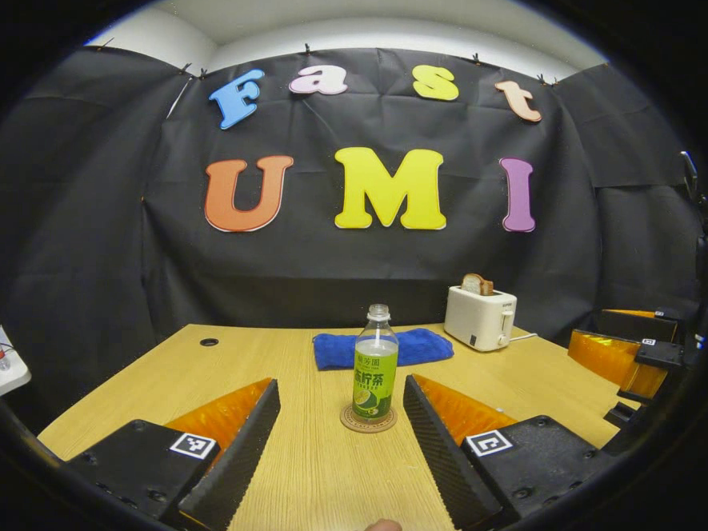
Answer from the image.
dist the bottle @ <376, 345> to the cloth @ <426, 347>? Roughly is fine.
The direct distance between the bottle @ <376, 345> and the cloth @ <426, 347> works out to 310 mm.
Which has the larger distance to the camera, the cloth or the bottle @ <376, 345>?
Of the cloth and the bottle @ <376, 345>, the one farther from the camera is the cloth.
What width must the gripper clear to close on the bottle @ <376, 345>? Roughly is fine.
Measured across, the bottle @ <376, 345> comes to 53 mm.
